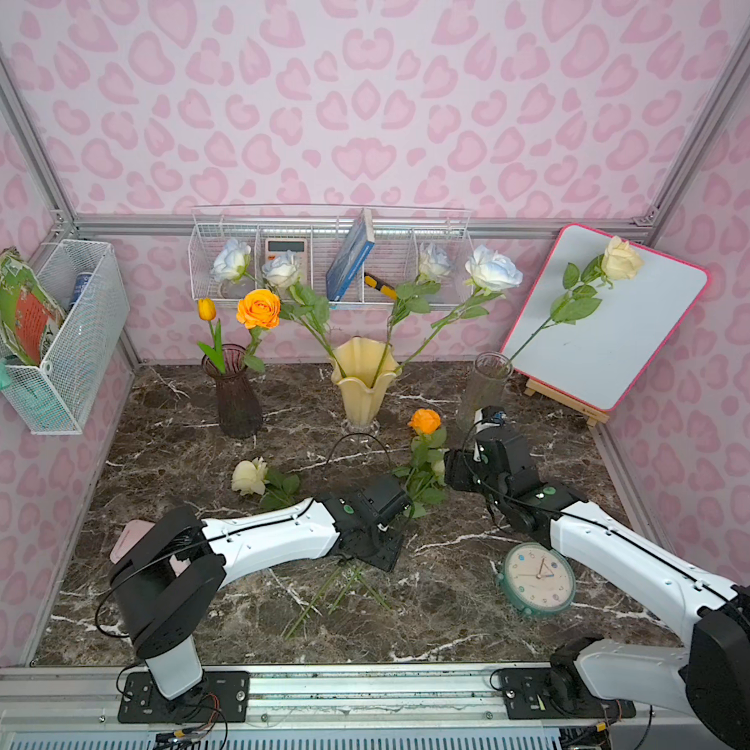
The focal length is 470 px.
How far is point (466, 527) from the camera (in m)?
0.94
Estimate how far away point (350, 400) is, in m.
0.96
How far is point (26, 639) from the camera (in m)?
0.85
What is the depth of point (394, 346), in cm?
95.2
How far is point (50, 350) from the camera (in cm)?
71.4
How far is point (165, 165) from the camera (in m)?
0.90
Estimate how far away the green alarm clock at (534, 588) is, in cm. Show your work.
Real size ~ 13.0 cm
Edge pixels: (497, 578), (572, 599)
Apparent size = sqrt((572 - 497)**2 + (599 - 578)**2) = 78 px
Distance = focal length * real size / apparent size = 470 * 13.0 / 78 = 78.3 cm
